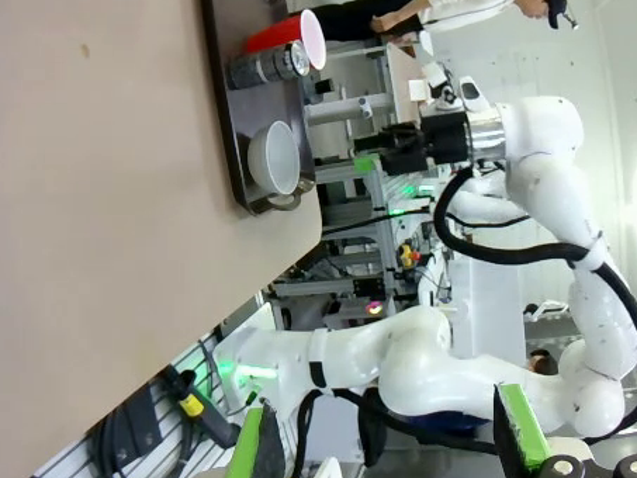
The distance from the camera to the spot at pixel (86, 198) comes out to 0.510 m.
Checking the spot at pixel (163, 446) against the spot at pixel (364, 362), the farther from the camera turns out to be the spot at pixel (364, 362).
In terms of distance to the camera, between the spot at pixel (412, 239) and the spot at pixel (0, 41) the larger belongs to the spot at pixel (412, 239).
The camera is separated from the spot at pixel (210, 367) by 0.798 m.
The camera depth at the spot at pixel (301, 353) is 0.858 m.
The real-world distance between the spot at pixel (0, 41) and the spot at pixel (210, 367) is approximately 0.577 m.
